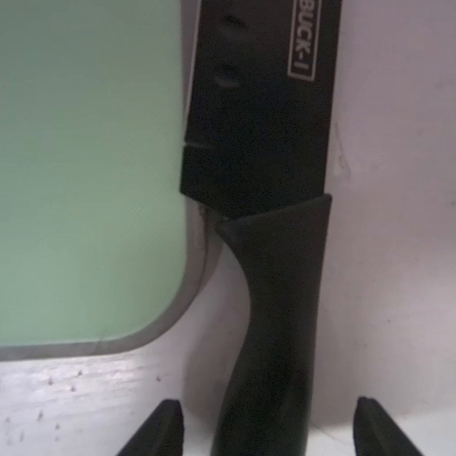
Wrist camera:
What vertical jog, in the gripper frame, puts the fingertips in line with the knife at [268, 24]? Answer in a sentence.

The up/down move of the end effector in its own frame that lines it up with the knife at [268, 24] is 102mm up.

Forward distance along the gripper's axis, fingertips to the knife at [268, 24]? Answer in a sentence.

Moving straight along its axis, the tool tip reaches the level of the knife at [268, 24] after 44mm.

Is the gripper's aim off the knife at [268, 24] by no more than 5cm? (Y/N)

N

